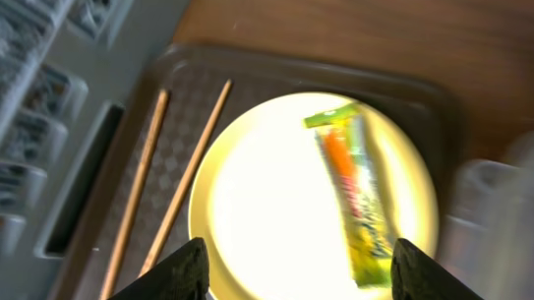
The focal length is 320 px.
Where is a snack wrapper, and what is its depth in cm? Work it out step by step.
Pixel: (336, 124)
Edge pixels: (330, 111), (385, 285)
Span in pixels = sqrt((385 - 330)^2 + (285 - 111)^2) = 182 px
Actual span: about 13.7 cm
Distance from the camera = focal length * actual span / span in pixels = 320 * 13.7 / 182 = 24.1 cm
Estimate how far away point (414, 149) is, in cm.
24.4
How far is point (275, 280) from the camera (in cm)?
25.0
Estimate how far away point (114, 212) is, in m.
0.300
